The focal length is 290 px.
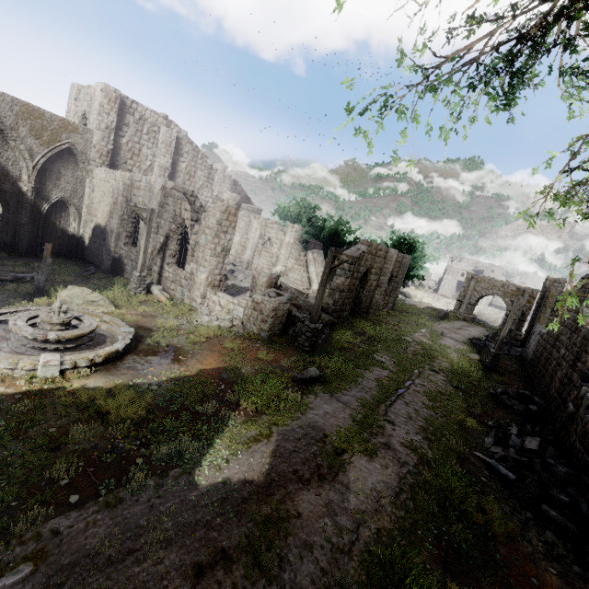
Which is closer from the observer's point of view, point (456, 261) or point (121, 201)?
point (121, 201)

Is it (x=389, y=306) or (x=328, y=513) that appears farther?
(x=389, y=306)

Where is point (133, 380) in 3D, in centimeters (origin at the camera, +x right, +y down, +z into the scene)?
(-442, 237, 811)

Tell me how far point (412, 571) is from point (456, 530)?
1.78 metres

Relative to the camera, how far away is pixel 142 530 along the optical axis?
178 inches

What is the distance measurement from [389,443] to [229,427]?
445 cm

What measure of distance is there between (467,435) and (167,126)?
102ft

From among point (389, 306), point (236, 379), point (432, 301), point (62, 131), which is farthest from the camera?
point (432, 301)

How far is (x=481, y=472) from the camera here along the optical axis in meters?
8.20

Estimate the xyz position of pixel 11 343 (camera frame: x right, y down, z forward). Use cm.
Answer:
(-760, 132, 791)

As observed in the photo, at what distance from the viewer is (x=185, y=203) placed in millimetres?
16938

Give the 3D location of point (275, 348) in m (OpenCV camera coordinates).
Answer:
(-0.83, 2.36, 12.92)

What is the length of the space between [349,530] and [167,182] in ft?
60.9

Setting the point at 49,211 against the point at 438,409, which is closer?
the point at 438,409

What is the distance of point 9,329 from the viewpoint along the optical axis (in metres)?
8.52

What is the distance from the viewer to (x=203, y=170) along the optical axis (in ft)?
101

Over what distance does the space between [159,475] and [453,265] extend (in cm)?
8051

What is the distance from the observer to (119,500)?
16.2ft

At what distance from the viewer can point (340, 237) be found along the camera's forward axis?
1496 inches

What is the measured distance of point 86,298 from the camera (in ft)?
39.6

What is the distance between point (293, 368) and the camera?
11430 mm

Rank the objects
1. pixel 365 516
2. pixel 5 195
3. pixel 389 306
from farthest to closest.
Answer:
pixel 389 306
pixel 5 195
pixel 365 516

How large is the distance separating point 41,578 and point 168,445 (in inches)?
103
